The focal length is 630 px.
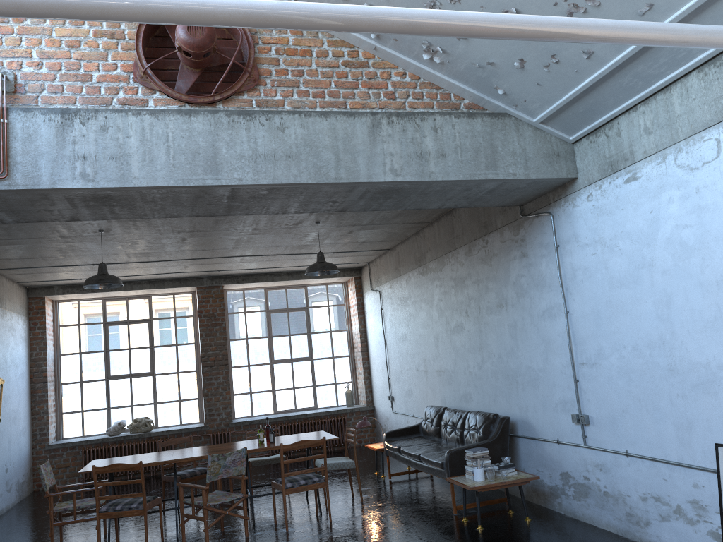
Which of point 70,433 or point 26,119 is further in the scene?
point 70,433

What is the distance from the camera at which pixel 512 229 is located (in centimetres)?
746

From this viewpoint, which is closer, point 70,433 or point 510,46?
point 510,46

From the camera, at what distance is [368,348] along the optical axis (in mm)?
13917

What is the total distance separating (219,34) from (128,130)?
1.41m

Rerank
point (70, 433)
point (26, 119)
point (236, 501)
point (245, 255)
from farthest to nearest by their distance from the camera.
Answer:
point (70, 433) → point (245, 255) → point (236, 501) → point (26, 119)

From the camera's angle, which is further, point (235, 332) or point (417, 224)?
point (235, 332)

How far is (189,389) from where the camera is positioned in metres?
13.6

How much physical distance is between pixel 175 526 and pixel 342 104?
570 cm

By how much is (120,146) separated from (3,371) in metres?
7.21

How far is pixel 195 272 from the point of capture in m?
12.4

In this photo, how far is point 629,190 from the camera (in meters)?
5.47

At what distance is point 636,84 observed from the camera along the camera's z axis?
16.8 feet

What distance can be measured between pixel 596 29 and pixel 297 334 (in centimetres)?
1233

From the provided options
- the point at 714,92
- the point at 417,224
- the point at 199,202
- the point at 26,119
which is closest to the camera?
the point at 714,92

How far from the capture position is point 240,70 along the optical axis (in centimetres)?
586

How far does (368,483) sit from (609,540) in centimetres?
439

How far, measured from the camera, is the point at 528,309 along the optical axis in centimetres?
723

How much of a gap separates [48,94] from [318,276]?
29.5 feet

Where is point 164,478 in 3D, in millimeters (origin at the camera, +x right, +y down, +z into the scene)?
(-2789, 2939, 8850)

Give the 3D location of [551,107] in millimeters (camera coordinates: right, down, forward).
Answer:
(1751, -1509, 5782)

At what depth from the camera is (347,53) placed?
5.86m

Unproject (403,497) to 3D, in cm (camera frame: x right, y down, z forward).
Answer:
(56, 301, 832)
